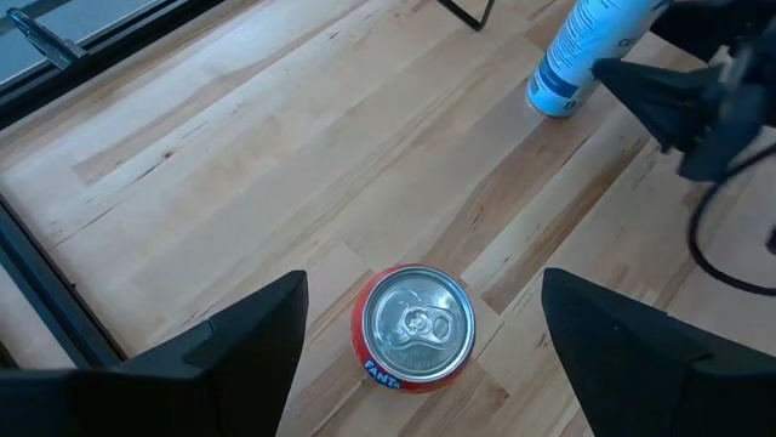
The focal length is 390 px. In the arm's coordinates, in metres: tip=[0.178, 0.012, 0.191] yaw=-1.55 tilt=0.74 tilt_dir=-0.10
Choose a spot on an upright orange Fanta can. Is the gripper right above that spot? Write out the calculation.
Upright orange Fanta can: pixel (412, 328)
Going straight down, the gripper lands at: (394, 328)
Error right in the image ≈ 0.009 m
Error up in the image ≈ 0.000 m
Image right, in the arm's axes = (cos(yaw), sin(yaw)) = (cos(-1.55), sin(-1.55)) = (0.021, -1.000)
Image up, in the arm's axes = (-sin(yaw), cos(yaw)) = (1.000, 0.021)
Move = error right × image right + error up × image up = 0.009 × (0.021, -1.000) + 0.000 × (1.000, 0.021) = (0.000, -0.009) m
Goal = tip + move = (0.178, 0.012) + (0.000, -0.009) = (0.178, 0.003) m
Distance to move = √(0.000² + (-0.009)²) = 0.009 m
Lined up (within 0.02 m)? 0.009 < 0.02, so yes
